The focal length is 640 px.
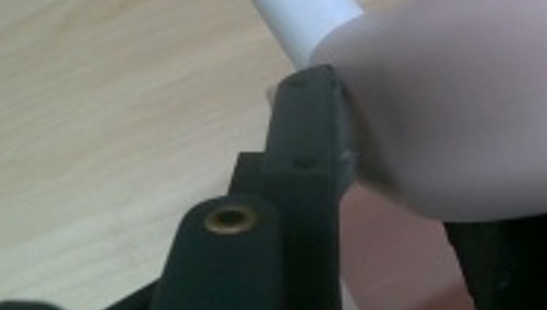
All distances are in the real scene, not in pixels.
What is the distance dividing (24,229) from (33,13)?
12.2 centimetres

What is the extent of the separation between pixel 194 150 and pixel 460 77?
28.1 cm

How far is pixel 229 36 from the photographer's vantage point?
365 millimetres

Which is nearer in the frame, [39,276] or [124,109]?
[39,276]

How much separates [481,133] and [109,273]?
0.924ft

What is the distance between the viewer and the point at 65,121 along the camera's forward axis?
1.143ft

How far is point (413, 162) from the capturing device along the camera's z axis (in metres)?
0.081

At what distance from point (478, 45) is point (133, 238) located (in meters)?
0.285

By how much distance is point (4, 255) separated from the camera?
32.9 cm

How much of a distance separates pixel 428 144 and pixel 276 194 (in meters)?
0.020

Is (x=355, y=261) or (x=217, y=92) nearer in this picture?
(x=355, y=261)

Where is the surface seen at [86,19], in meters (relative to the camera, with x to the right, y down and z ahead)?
(-0.106, -0.078, 0.365)

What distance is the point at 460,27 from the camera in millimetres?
70

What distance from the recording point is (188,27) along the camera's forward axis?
1.199ft

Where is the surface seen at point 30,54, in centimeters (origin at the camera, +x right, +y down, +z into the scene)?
(-13.3, -5.6, 35.8)

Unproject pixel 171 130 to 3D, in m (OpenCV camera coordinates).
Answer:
(-0.054, -0.014, 0.349)

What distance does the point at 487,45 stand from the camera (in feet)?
0.226

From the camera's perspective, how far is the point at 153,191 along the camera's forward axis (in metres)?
0.340

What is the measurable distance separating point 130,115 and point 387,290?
16.4 cm

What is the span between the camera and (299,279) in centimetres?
7.7

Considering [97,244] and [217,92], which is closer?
[97,244]
